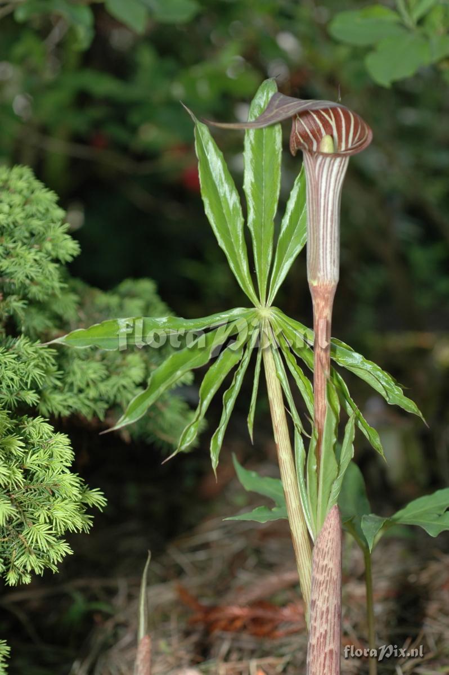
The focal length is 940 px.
Please report the distance between the lens and the purple-brown stem at (321, 352).
=> 58.3 centimetres
Depth to the striped white and brown tube at (326, 180), please.
=> 56.4 centimetres
Who is nearer to the camera, the spot at pixel (62, 310) or the spot at pixel (332, 578)?
=> The spot at pixel (332, 578)
Depth of the mottled stem at (287, 475) from the viewer?
=> 61.2 centimetres
Which is closer to the camera if you compare the spot at pixel (7, 289) and the spot at pixel (84, 338)?
=> The spot at pixel (84, 338)
